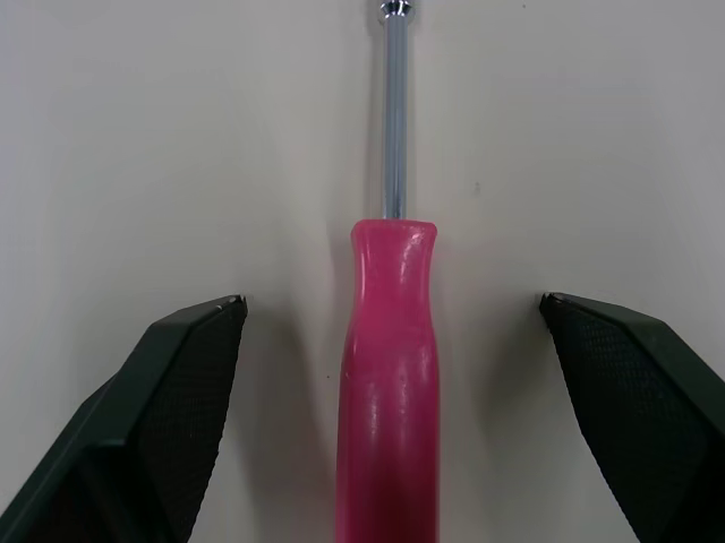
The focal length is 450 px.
camera to the spot at column 215, row 134 distance pls
~0.111 m
What is the depth value of the spot at column 395, row 466?
~0.085 m
How far does the camera sit from the spot at column 467, row 370?
~0.101 m
Is the spot at column 518, row 368 less than 0.042 m from the camera? Return a boolean.
false
The spot at column 421, row 151 — depth?
~0.108 m
Checking: how far is the spot at column 511, row 259 from my camera right now?
~0.105 m
What depth does the camera see the spot at column 323, row 295 at?
~0.103 m
